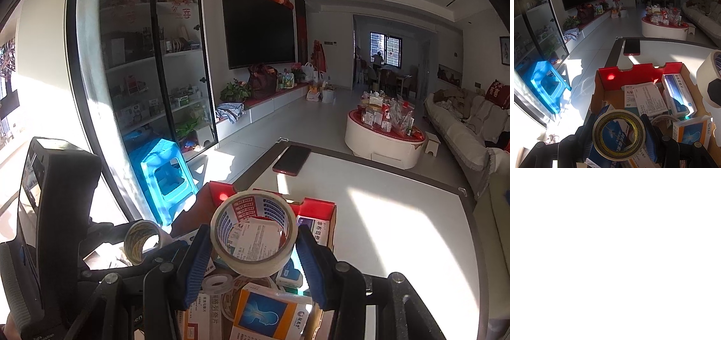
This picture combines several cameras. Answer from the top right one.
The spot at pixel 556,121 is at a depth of 87 cm.
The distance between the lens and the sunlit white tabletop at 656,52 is 41 cm.
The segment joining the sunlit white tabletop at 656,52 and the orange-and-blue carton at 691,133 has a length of 34 cm.
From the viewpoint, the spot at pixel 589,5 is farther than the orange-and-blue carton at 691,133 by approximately 174 cm.
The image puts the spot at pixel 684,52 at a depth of 40 cm.
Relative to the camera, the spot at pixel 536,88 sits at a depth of 72 cm.
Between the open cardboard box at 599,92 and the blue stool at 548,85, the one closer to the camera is the open cardboard box.
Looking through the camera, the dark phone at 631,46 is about 44 cm away.
